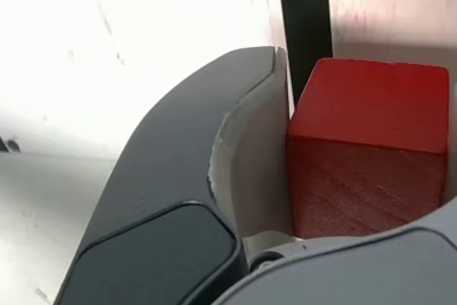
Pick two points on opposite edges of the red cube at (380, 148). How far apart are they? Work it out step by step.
Real size ≈ 3.8 cm
Edges: (287, 148), (446, 148)
Size in pixels = 446 - 287 = 159 px
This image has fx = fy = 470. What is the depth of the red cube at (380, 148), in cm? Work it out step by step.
Distance = focal length · real size / size in pixels = 470 · 3.8 / 159 = 11.2 cm
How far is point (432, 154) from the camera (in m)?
0.11
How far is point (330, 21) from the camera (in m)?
0.18
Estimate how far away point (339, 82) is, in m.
0.14
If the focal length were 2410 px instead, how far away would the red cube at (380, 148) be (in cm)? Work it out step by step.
Distance = focal length · real size / size in pixels = 2410 · 3.8 / 159 = 57.6 cm
